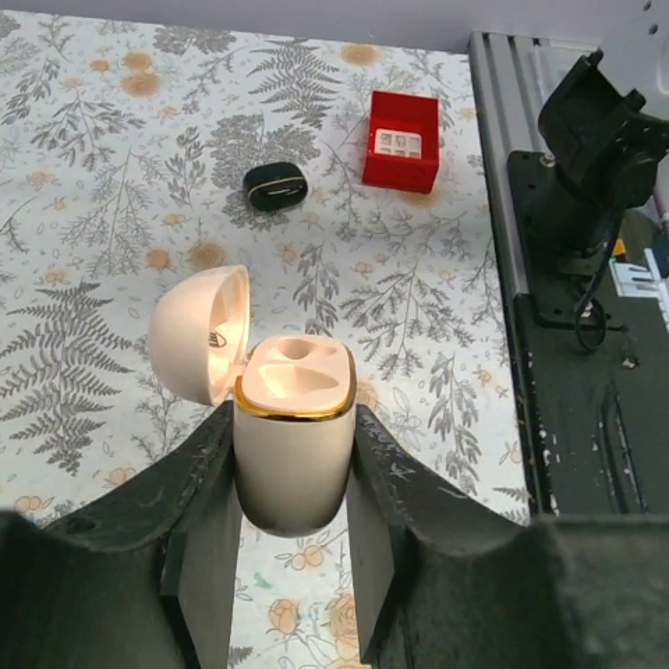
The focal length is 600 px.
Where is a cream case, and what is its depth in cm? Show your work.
Pixel: (289, 382)
Edge pixels: (195, 274), (341, 500)
Apparent size = sqrt((341 - 195)^2 + (500 - 274)^2) = 269 px
Physical size ≈ 5.0 cm
Distance from the camera = focal length * physical size / apparent size = 600 * 5.0 / 269 = 11.2 cm
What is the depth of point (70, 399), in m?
0.415
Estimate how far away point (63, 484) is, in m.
0.383
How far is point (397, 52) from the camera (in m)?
0.666
